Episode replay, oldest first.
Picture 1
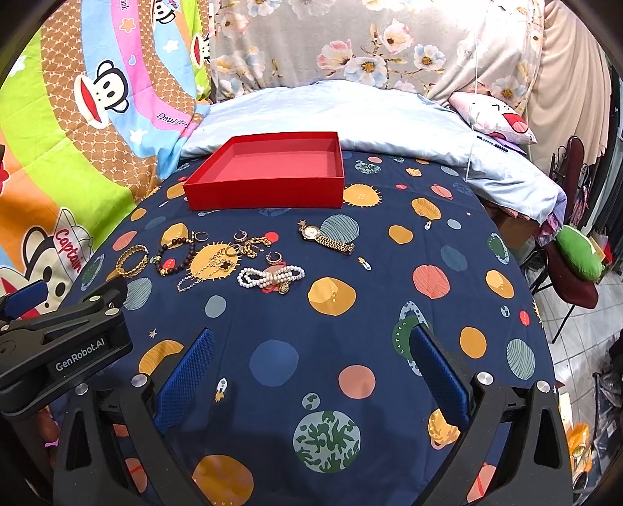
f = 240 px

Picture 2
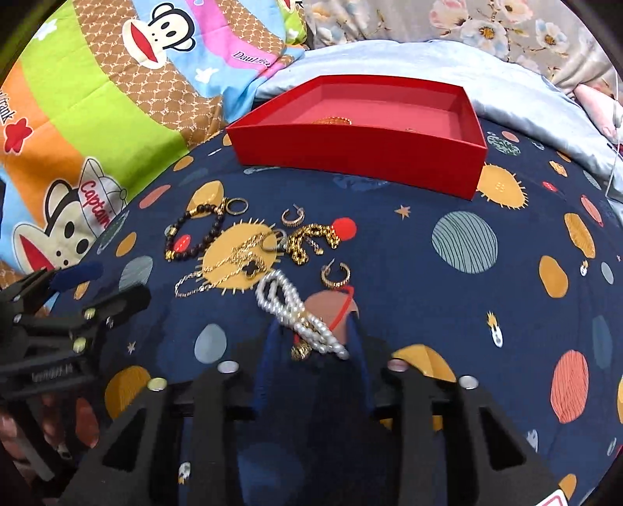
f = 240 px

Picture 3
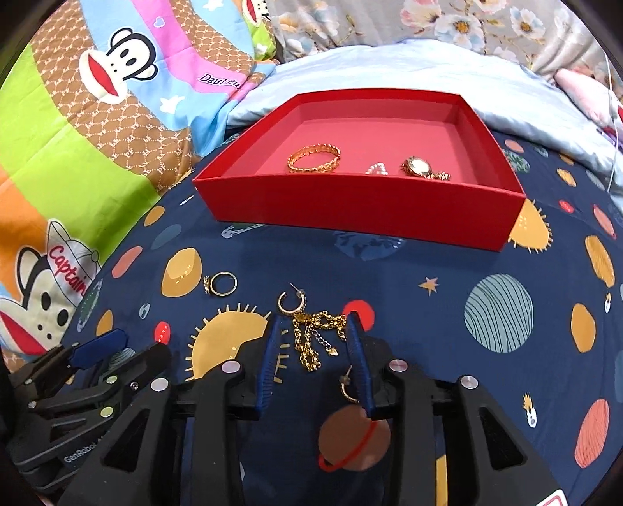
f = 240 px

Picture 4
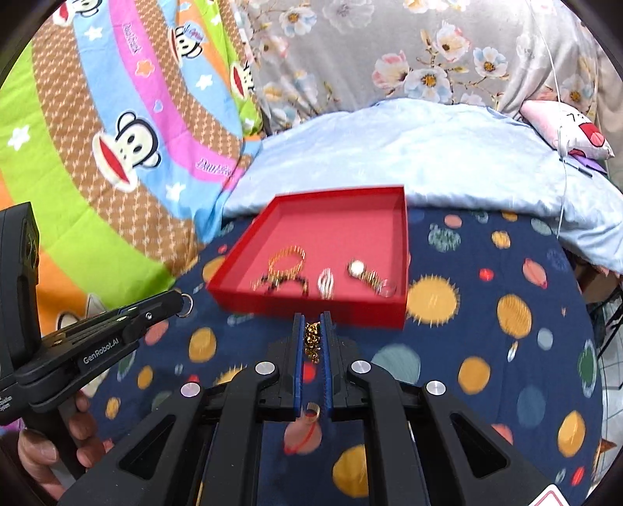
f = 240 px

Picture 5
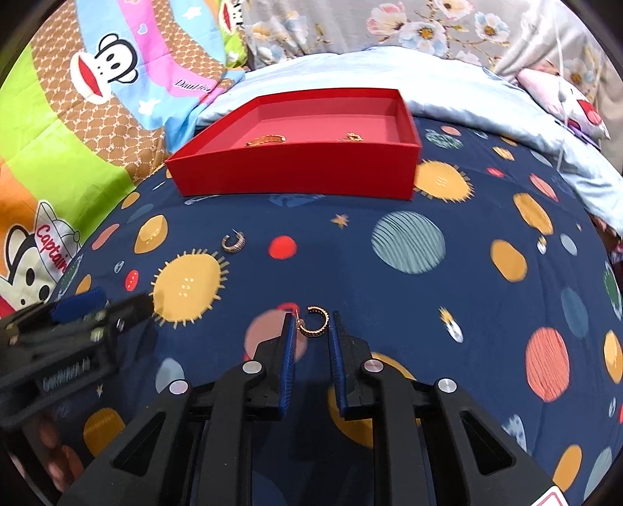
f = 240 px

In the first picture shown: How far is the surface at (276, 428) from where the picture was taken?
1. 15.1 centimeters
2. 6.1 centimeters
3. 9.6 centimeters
1.
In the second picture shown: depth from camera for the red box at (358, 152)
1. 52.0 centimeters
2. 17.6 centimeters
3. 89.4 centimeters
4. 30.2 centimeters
2.
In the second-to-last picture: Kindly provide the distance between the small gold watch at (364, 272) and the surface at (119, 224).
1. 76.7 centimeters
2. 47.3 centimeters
2.
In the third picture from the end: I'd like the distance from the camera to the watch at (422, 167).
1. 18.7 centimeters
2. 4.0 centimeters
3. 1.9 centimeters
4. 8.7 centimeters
1.
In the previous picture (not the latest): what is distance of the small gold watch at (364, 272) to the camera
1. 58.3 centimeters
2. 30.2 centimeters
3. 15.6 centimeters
2.
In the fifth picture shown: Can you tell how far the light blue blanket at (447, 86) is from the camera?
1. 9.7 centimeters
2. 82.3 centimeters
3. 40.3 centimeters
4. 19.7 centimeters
3.
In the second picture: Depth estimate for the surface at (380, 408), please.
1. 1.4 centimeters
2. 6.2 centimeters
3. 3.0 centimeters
2.
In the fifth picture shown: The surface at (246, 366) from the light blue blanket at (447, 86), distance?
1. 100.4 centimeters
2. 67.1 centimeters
2.
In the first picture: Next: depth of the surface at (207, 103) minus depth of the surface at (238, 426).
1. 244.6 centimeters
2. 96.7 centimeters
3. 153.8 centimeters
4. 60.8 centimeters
4.
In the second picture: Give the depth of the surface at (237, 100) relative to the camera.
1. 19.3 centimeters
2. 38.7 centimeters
2.
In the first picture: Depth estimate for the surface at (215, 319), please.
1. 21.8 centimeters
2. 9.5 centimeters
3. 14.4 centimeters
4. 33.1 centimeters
1.
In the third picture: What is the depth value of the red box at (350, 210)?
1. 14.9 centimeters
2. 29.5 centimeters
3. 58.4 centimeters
1.
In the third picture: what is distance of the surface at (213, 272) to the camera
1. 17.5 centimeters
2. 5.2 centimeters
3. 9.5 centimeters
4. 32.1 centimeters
1.
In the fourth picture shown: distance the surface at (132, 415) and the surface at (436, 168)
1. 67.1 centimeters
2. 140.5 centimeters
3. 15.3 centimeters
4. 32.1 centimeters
1.
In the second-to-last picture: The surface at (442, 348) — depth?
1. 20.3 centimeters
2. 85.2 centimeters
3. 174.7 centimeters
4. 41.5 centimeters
1.
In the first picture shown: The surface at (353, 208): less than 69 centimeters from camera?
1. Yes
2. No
1.
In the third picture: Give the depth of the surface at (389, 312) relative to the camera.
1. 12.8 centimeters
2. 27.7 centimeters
1.
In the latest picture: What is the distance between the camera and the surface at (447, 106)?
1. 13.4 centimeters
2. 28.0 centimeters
2.
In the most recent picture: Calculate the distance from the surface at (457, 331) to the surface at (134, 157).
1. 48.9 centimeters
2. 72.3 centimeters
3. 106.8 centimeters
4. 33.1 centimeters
1.
